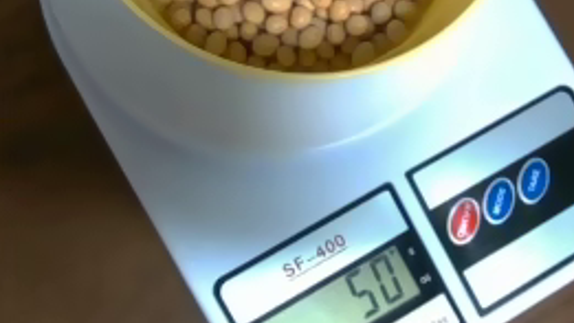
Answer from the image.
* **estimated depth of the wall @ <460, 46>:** No wall in this image.
* **camera-to-spot at <139, 115> distance:** 217 millimetres.
* **the spot at <502, 99> distance from viewpoint:** 244 millimetres.
* **the white scale @ <163, 117> depth from viewpoint:** 215 millimetres.
